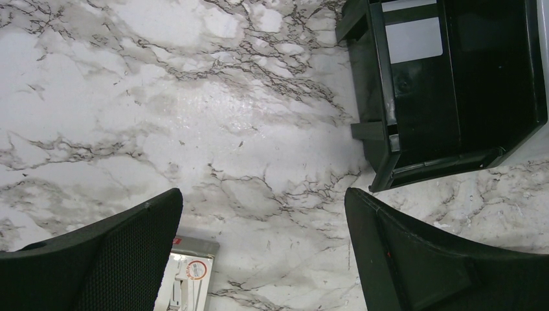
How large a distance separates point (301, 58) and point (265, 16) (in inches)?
1.98

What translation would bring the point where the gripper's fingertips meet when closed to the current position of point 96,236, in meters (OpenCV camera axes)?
(-0.046, 0.004, -0.067)

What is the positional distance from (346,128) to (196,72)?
151mm

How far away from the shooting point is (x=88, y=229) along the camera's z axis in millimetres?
90

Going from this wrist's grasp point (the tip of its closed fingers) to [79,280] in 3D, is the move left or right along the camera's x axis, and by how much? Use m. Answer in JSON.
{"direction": "left", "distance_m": 0.043}

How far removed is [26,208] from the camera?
26.1 centimetres

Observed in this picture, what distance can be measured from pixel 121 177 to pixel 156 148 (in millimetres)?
44

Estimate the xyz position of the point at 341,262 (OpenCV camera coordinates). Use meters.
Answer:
(0.066, 0.105, 0.286)

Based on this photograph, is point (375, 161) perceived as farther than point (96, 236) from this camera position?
Yes

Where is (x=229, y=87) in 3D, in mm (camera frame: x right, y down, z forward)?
(-45, -67, 262)

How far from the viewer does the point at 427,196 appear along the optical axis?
0.934 feet

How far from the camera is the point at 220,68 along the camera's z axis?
0.260 meters

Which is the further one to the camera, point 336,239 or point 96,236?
point 336,239

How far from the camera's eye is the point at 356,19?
21.4cm

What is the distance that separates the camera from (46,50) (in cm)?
24.9

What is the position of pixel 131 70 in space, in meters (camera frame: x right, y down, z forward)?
(-0.133, -0.081, 0.255)

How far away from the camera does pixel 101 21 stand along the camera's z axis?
9.82 inches

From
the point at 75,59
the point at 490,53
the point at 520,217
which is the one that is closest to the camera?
the point at 490,53

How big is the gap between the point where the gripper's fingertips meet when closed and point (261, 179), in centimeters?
12.4

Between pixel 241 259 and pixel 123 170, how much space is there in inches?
5.57

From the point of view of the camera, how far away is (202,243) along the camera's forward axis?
265mm

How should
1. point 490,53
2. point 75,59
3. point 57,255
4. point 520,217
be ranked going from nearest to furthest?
point 57,255, point 490,53, point 75,59, point 520,217

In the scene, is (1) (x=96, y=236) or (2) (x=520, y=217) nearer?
(1) (x=96, y=236)

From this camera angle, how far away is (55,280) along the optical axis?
0.205 feet

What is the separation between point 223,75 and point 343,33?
0.115 metres

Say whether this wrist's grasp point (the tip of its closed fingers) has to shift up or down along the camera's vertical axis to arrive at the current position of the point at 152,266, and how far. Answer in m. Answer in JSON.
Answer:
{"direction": "down", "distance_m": 0.025}

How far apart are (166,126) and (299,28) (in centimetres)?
15.4
